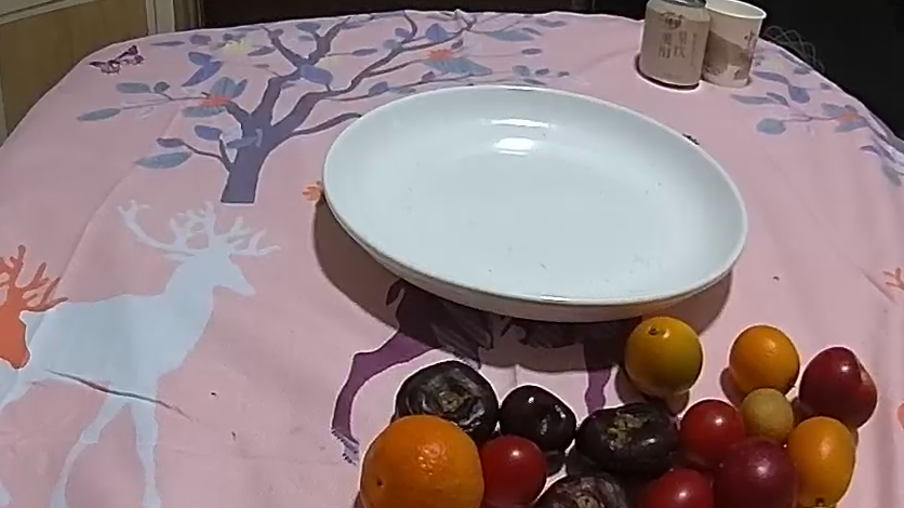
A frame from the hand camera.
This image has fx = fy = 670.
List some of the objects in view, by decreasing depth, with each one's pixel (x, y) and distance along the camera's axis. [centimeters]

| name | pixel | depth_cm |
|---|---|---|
| white oval plate | [533, 203] | 40.6 |
| orange fruit | [664, 357] | 27.4 |
| orange fruit | [760, 356] | 27.4 |
| orange fruit | [767, 413] | 25.6 |
| red tomato | [708, 428] | 25.0 |
| orange fruit | [821, 449] | 22.8 |

